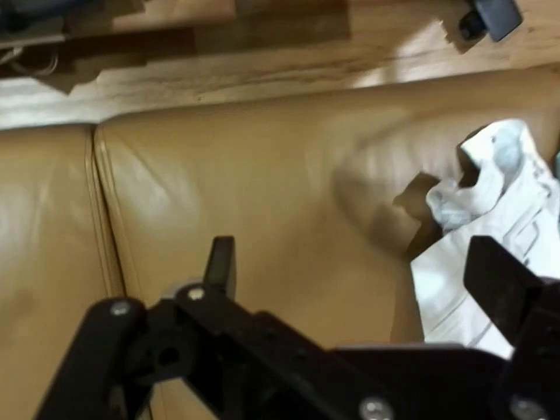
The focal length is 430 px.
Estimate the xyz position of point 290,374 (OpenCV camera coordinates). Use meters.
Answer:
(0.002, 0.031, 0.080)

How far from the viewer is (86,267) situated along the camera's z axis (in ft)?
1.49

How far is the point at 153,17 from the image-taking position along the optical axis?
0.71 meters

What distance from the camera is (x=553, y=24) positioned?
3.356 ft

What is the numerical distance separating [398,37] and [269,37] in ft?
0.95

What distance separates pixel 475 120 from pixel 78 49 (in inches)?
28.68

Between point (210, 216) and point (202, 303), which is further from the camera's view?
point (210, 216)

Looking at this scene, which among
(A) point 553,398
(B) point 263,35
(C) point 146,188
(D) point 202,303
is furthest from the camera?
(B) point 263,35

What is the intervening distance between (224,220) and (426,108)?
271mm

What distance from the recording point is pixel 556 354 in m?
0.09

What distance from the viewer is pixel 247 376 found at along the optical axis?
94mm

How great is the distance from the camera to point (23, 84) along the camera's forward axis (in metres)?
0.82

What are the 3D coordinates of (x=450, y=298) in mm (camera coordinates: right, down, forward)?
(184, 96, 466)

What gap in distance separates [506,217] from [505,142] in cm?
9.5

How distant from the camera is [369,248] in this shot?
49.6 centimetres

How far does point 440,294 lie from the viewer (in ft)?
1.54

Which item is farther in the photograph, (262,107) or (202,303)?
(262,107)

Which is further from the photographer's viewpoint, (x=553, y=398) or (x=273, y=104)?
(x=273, y=104)

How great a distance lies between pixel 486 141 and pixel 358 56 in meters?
0.51

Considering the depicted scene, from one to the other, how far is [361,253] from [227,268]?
381 millimetres

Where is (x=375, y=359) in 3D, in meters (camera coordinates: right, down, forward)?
(0.021, 0.032, 0.093)

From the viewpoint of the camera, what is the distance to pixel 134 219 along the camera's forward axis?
0.46m

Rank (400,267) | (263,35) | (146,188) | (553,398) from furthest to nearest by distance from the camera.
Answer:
(263,35) > (400,267) > (146,188) > (553,398)
